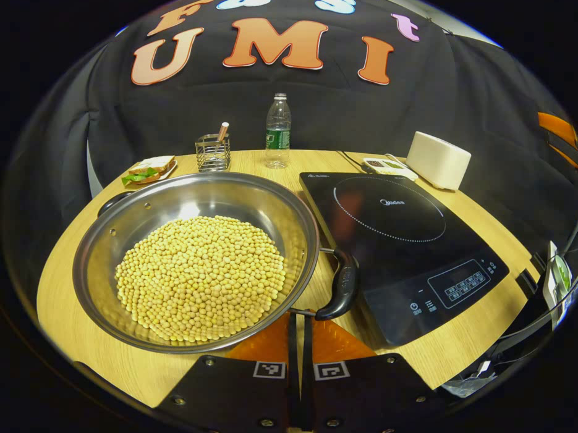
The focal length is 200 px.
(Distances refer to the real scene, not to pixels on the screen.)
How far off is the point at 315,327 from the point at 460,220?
0.336 metres

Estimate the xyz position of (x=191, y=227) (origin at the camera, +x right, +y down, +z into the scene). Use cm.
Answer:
(-13.9, 1.7, 25.7)

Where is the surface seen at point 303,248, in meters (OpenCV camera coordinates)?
(0.014, 0.036, 0.189)

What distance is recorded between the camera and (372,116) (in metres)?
0.688

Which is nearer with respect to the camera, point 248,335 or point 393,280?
point 248,335

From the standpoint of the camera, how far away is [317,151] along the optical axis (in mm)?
695

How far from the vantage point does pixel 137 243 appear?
0.214 meters

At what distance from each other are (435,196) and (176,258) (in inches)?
24.18

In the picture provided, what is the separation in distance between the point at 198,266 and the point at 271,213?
0.121 meters

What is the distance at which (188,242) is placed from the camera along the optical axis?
9.23 inches

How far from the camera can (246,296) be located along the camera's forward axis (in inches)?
6.92

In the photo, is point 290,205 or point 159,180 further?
point 159,180

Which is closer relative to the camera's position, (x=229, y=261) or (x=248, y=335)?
(x=248, y=335)

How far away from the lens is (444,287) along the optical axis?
149 mm

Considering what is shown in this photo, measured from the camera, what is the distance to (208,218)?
277 mm

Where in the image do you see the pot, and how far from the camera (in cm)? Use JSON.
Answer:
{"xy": [191, 258], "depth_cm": 21.2}

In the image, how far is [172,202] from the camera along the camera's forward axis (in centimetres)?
26.9

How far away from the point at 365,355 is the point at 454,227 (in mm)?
294
